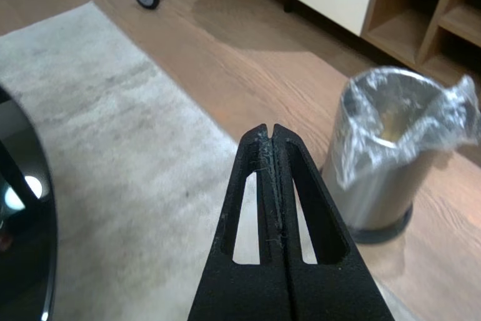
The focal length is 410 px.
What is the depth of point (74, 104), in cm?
115.2
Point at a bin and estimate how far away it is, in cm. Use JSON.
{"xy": [385, 161], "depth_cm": 59.5}
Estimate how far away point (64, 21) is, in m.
1.43
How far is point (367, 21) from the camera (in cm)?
110.8
